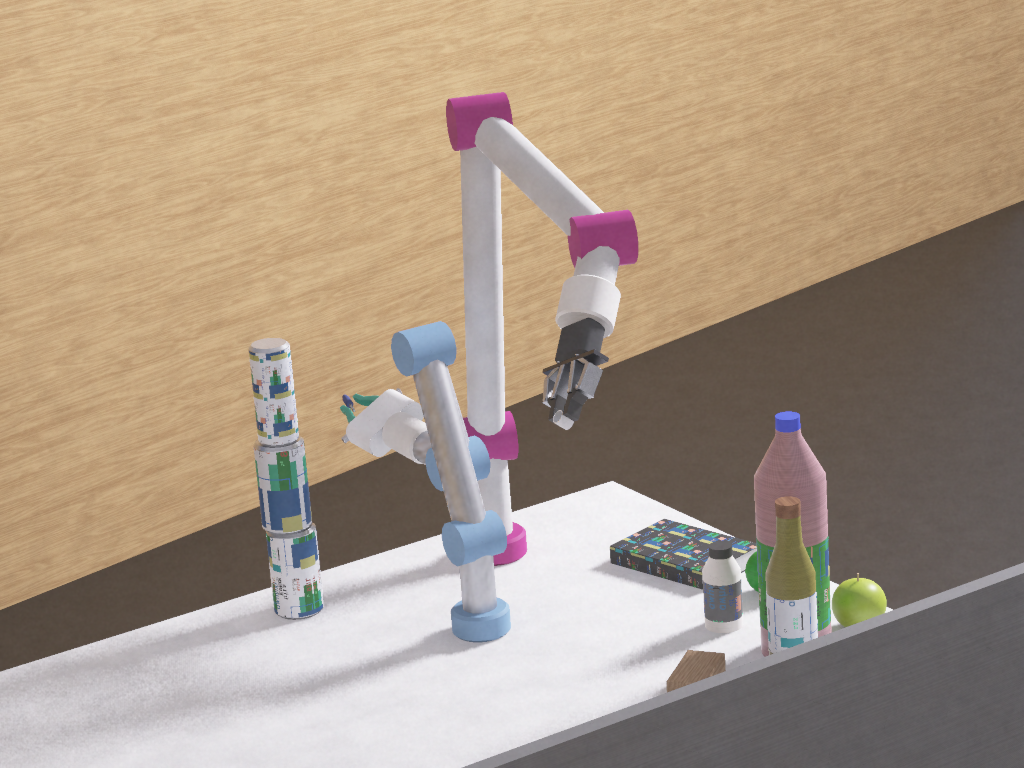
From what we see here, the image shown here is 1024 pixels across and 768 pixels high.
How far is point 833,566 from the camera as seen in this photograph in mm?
5817

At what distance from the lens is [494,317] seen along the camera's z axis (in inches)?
138.20

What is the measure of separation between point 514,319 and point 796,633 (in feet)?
12.27

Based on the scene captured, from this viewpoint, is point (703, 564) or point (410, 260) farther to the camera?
point (410, 260)

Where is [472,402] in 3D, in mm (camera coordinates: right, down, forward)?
(-53, 25, 3585)

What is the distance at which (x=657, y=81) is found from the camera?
7125 millimetres

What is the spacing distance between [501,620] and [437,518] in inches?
111.41

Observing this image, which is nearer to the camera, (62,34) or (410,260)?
(62,34)

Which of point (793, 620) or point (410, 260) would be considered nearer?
point (793, 620)

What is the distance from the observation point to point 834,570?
5.80 metres

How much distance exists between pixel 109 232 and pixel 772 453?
298.7 cm

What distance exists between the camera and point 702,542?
3616 mm

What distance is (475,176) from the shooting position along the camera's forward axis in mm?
3395

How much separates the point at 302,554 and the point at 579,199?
2.035 ft

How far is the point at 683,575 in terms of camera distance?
354.7 centimetres

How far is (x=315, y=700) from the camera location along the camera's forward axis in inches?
129.68

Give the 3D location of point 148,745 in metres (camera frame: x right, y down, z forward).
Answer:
(-0.437, 0.434, 3.209)
